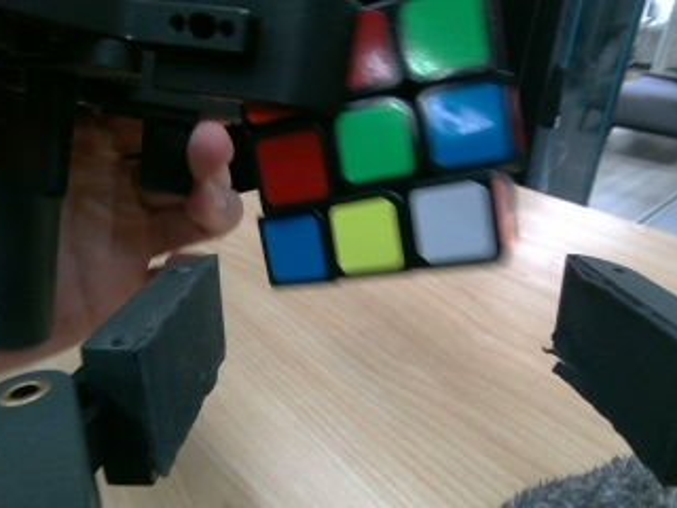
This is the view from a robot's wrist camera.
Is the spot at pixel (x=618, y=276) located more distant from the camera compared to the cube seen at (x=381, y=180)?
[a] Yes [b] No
a
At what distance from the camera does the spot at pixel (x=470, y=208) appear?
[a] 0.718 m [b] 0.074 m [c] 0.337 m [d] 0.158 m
b
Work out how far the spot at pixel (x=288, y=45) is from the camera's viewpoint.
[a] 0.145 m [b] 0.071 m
b
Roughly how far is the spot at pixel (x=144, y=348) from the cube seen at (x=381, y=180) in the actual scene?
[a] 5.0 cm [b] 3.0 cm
a
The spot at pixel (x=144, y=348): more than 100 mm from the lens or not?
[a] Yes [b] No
b
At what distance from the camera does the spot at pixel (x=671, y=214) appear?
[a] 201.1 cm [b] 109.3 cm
a
